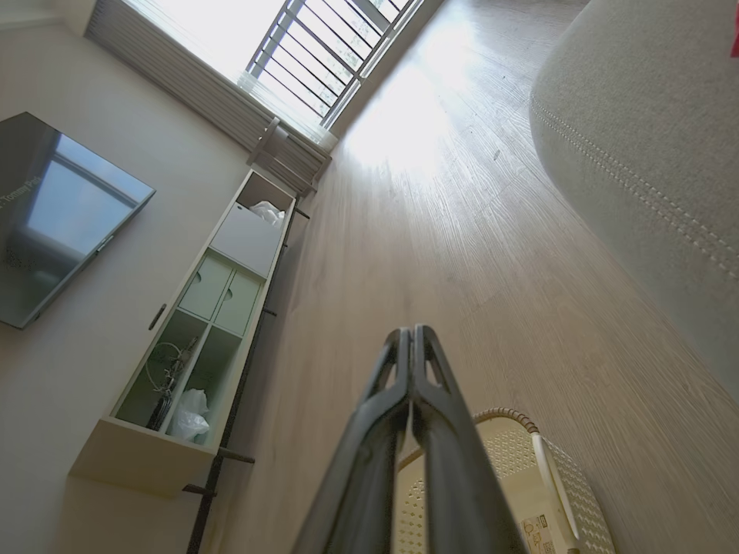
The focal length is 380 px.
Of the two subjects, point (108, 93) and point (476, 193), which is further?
point (108, 93)

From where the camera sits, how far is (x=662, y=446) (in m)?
0.414

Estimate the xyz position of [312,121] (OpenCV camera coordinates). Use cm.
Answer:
(-49.6, -136.8, 344.8)

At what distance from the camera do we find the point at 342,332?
1.354m

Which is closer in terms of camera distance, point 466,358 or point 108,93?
point 466,358

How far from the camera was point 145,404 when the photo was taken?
1.506 meters

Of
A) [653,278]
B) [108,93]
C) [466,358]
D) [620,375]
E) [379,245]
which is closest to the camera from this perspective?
[653,278]

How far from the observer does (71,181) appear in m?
2.009

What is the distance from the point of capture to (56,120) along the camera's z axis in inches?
91.28

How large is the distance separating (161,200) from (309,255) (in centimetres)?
98.0

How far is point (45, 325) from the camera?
1.585 m

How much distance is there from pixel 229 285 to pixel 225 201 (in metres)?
1.173

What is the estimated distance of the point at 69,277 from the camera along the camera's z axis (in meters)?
1.688

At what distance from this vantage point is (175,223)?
2370mm

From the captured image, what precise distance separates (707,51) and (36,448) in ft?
6.063

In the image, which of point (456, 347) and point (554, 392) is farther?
point (456, 347)

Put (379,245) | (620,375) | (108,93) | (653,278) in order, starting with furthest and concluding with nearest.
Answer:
(108,93) > (379,245) > (620,375) > (653,278)

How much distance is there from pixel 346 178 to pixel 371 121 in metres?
0.582

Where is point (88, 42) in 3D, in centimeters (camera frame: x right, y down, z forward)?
(-212.1, -177.4, 302.5)

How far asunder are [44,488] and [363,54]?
11.069 feet

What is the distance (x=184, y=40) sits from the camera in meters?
3.036

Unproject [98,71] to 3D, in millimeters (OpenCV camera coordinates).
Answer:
(-1924, -1462, 2861)

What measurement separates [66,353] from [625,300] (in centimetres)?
187.3
